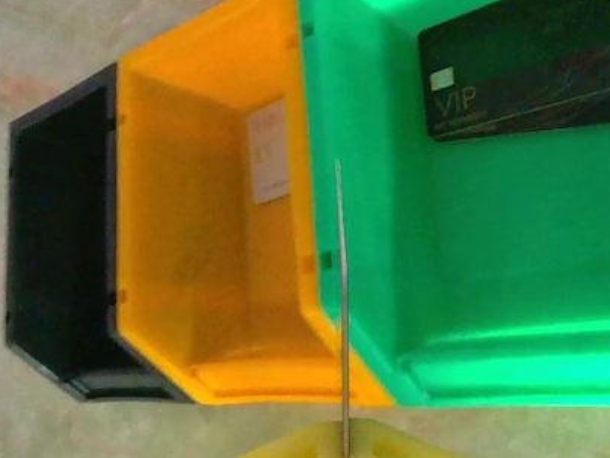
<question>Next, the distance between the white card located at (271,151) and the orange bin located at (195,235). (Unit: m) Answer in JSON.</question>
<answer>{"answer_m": 0.062}</answer>
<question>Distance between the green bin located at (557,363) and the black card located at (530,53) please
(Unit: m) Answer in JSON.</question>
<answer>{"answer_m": 0.128}</answer>
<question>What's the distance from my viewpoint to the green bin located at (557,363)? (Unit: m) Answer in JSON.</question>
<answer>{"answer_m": 0.186}</answer>
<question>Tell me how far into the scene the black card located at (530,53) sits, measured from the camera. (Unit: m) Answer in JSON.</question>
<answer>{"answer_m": 0.238}</answer>
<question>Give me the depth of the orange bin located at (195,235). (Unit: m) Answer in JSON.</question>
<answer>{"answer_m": 0.314}</answer>
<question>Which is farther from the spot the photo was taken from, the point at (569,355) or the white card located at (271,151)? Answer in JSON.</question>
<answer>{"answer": "white card located at (271,151)"}</answer>
